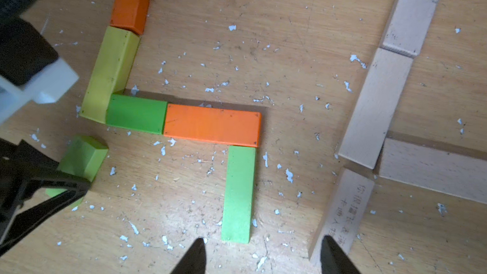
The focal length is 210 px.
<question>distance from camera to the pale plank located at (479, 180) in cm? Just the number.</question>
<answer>15.8</answer>
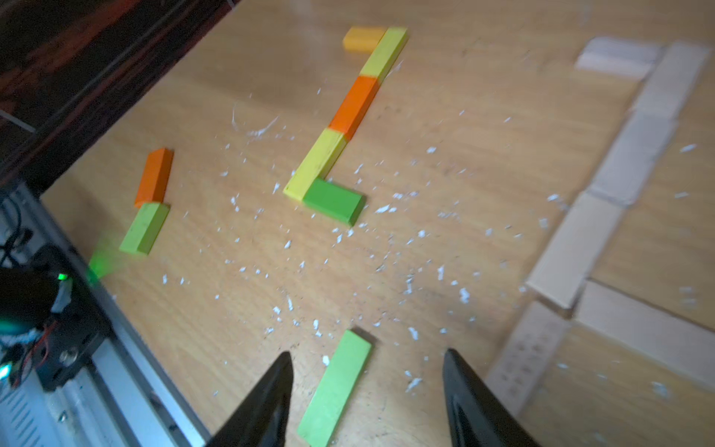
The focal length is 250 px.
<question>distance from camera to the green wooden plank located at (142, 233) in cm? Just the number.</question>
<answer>30.2</answer>
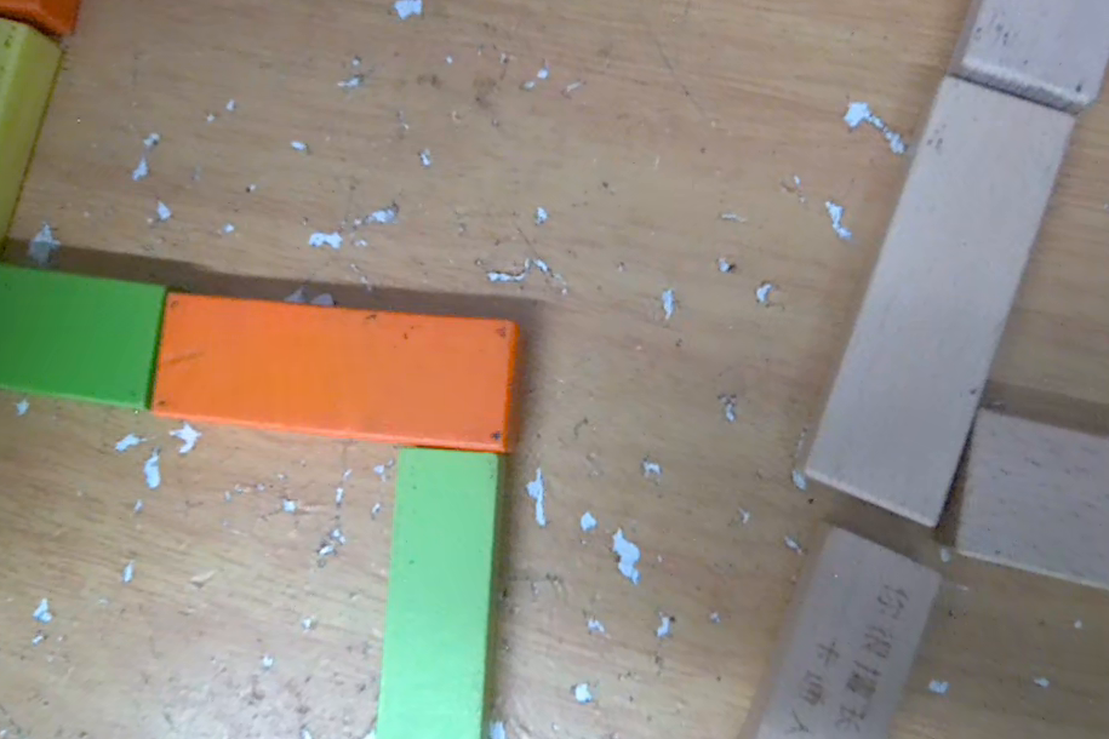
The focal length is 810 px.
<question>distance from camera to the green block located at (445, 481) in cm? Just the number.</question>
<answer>19.0</answer>
